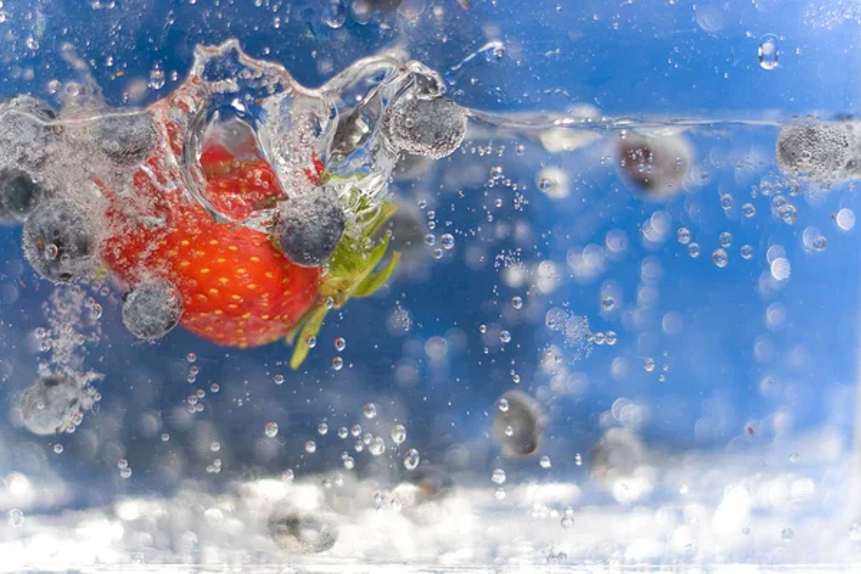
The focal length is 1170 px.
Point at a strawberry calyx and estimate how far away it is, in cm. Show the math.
Pixel: (347, 279)
Endpoints: (290, 366), (396, 205)
Apparent span = √((396 - 290)² + (366 - 205)²) = 193 px
True span ≈ 3.5 cm
Depth = focal length · true span / apparent span = 1170 · 3.5 / 193 = 21.2 cm
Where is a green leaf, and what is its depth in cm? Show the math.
Pixel: (306, 335)
Endpoints: (292, 368), (323, 306)
Apparent span = √((323 - 292)² + (368 - 306)²) = 69 px
True span ≈ 1.3 cm
Depth = focal length · true span / apparent span = 1170 · 1.3 / 69 = 22.0 cm
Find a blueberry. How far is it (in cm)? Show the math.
Pixel: (59, 241)
Endpoints: (48, 201), (72, 280)
Apparent span = √((72 - 48)² + (280 - 201)²) = 83 px
True span ≈ 1.4 cm
Depth = focal length · true span / apparent span = 1170 · 1.4 / 83 = 19.7 cm
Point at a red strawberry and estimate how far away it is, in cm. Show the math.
Pixel: (231, 254)
Endpoints: (105, 194), (366, 294)
Apparent span = √((366 - 105)² + (294 - 194)²) = 280 px
True span ≈ 4.8 cm
Depth = focal length · true span / apparent span = 1170 · 4.8 / 280 = 20.1 cm
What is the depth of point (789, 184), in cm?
21.9
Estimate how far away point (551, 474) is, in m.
0.227
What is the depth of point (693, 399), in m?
0.225
